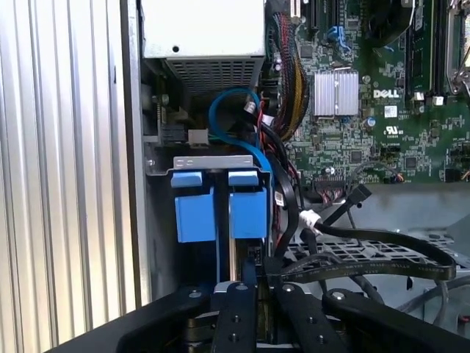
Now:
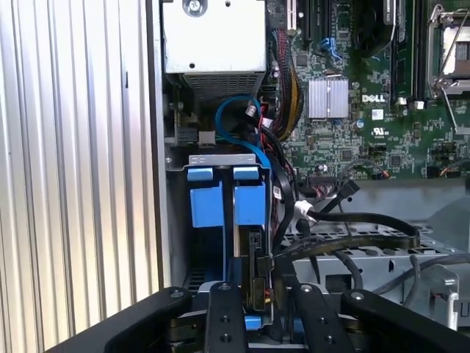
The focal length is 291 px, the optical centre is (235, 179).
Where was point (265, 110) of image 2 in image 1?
[265, 106]
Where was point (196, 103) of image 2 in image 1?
[186, 97]
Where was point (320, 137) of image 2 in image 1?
[327, 136]
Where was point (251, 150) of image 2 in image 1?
[249, 151]
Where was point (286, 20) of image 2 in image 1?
[289, 5]
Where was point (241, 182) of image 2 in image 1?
[237, 189]
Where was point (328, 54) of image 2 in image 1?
[336, 45]
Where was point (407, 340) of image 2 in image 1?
on the gripper
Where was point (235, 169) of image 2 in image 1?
[230, 173]
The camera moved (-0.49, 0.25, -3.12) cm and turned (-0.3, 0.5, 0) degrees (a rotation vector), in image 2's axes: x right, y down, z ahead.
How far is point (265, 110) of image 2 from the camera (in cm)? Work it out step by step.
Match in image 1: (265, 106)
Lens distortion: small
Without the rotation = (265, 106) rotated by (0.3, -0.5, 0) degrees = (262, 104)
Disparity in y = 104 - 110 = -6 px, too small to triangulate
Depth ~ 30.1 cm
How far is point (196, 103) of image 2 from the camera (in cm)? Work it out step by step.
Match in image 1: (186, 97)
Lens distortion: small
Without the rotation = (186, 97) rotated by (0.3, -0.5, 0) degrees = (183, 95)
Disparity in x = 183 - 196 = -13 px
Pixels from centre = 183 - 235 = -52 px
Depth = (focal length * move right - pixels from centre * move ahead) / disparity = (291 * (-0.49) - (-52) * (-3.12)) / (-13) = (-142.59 - 162.24) / (-13) = -304.83 / (-13) = 23.4 cm
